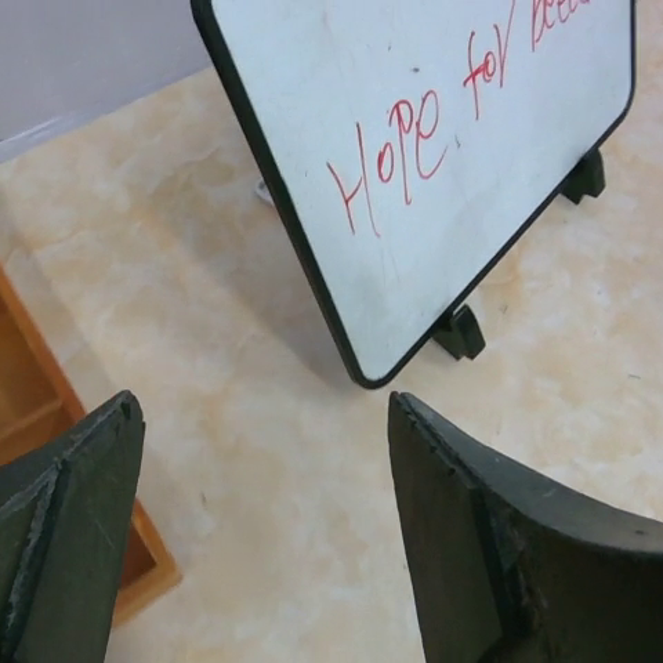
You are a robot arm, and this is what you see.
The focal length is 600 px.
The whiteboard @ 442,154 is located 0.190m from the end effector's fingertips.
